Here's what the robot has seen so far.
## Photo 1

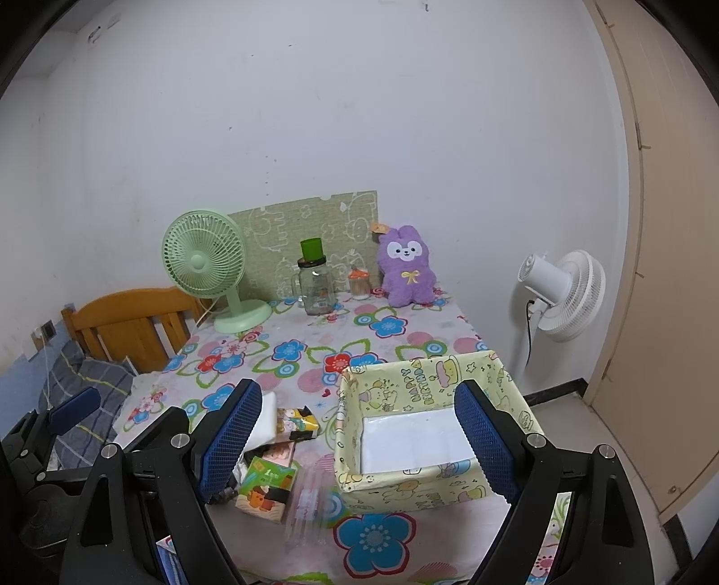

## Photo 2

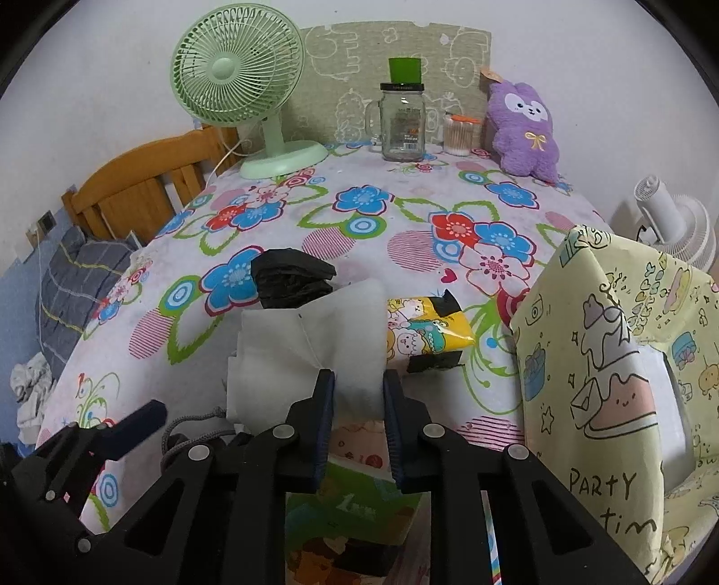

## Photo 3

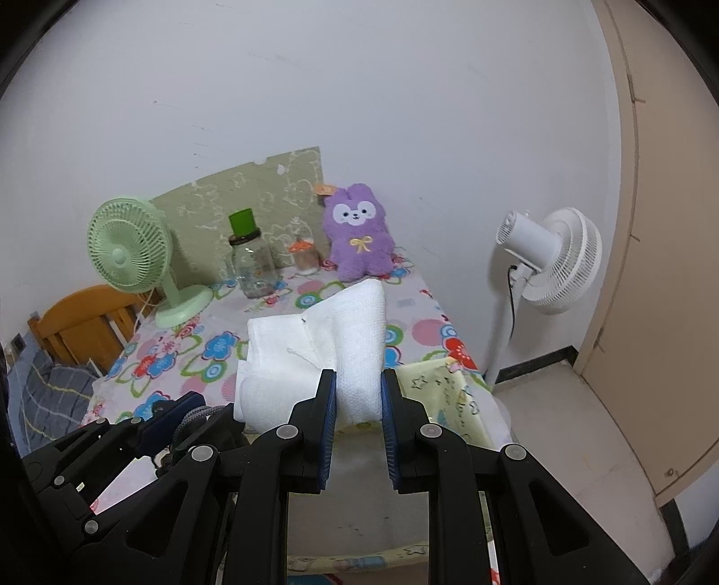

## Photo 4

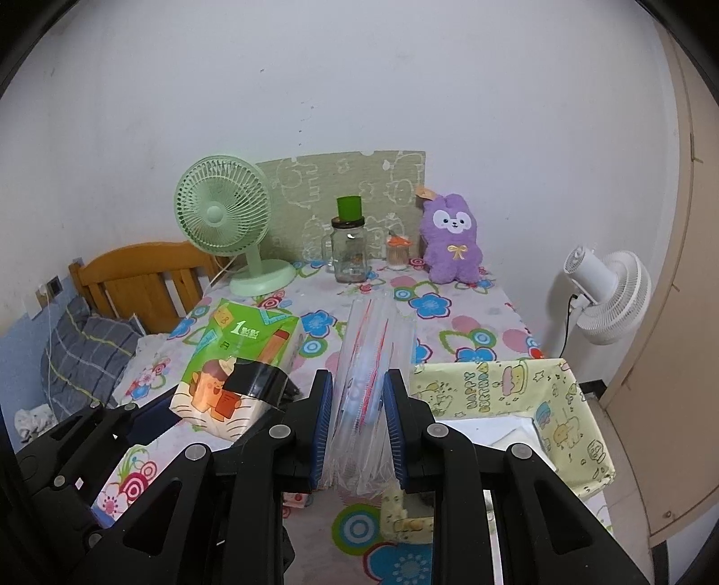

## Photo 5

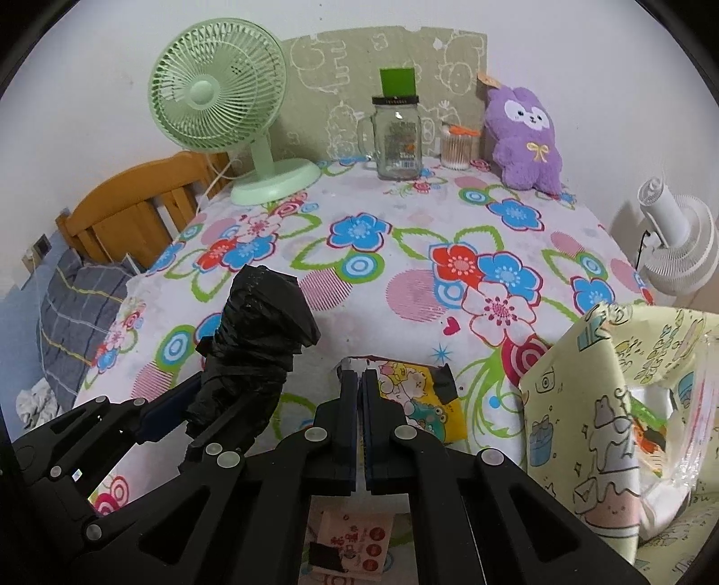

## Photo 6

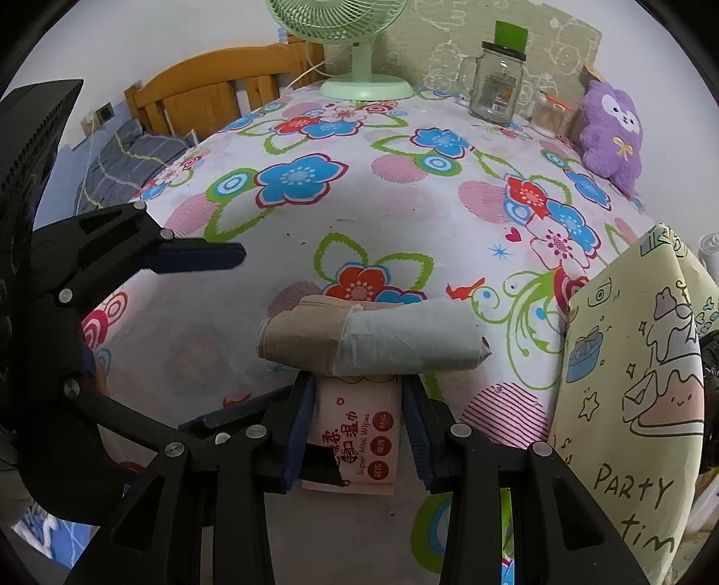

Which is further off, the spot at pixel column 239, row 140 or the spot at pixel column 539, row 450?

The spot at pixel column 239, row 140.

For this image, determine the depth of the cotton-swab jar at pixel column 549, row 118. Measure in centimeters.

About 30.7 cm.

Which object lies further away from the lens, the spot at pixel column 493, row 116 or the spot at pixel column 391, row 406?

The spot at pixel column 493, row 116.

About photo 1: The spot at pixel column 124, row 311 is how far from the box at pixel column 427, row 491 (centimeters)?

About 112.4 cm.

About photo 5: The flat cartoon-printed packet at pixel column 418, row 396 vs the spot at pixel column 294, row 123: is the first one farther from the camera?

No.

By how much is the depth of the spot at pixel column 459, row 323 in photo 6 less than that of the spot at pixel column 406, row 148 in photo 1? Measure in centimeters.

54.5 cm.

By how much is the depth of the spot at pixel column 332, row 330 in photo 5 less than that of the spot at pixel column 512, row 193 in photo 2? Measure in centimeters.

10.9 cm.

